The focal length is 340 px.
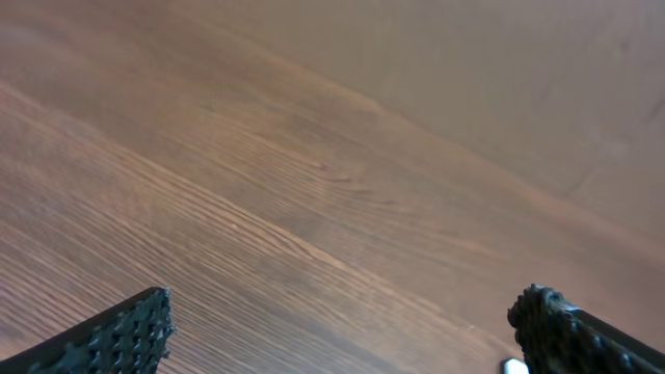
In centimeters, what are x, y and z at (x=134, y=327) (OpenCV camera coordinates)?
(-4.2, 3.0, 7.1)

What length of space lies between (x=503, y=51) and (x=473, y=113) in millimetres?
105

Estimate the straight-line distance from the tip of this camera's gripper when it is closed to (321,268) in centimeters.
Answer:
20.7

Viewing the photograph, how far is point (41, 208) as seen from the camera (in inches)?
9.83

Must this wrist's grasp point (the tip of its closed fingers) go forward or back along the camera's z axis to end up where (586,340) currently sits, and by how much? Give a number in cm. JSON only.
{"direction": "back", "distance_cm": 2.5}

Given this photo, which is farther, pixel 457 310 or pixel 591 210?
pixel 591 210

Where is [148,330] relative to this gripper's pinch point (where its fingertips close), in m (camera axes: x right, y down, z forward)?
(-0.041, -0.001, -0.019)

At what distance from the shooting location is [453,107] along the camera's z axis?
58.1 centimetres

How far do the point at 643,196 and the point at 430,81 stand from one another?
0.408 metres

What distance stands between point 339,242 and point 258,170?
11.8 cm

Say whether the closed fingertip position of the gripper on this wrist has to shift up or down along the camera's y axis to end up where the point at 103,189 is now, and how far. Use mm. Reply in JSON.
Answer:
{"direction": "up", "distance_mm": 32}

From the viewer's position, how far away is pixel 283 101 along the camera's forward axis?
0.496 metres

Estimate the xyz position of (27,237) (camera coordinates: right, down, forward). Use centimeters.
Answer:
(-21.2, 3.5, 23.1)

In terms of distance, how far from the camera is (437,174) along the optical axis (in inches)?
19.58

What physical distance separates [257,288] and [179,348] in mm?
68

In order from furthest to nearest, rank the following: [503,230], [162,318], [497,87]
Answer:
[497,87] > [503,230] > [162,318]

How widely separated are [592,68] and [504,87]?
0.391 ft

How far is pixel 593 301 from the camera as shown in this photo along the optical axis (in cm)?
40.1

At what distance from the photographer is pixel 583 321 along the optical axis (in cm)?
7.4

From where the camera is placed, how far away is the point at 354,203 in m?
0.382

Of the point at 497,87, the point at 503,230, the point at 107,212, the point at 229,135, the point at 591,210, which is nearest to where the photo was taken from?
the point at 107,212

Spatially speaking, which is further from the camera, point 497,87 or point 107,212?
point 497,87

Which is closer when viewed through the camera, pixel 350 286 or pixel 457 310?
pixel 350 286

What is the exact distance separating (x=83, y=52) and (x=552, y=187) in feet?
2.440

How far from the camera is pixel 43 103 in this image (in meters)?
0.328

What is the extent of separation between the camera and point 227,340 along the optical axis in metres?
0.228

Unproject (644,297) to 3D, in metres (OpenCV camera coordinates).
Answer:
(0.414, 0.147, 0.445)
